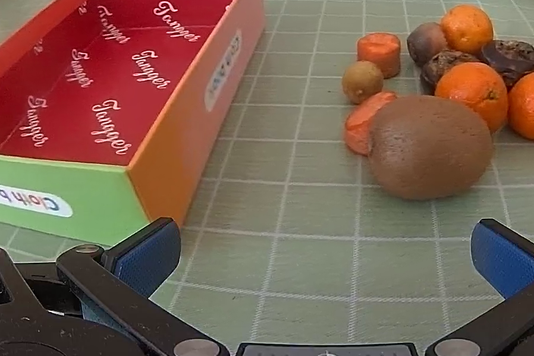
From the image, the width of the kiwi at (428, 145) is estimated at 0.061 meters.
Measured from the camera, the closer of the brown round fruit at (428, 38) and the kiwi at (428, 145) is the kiwi.
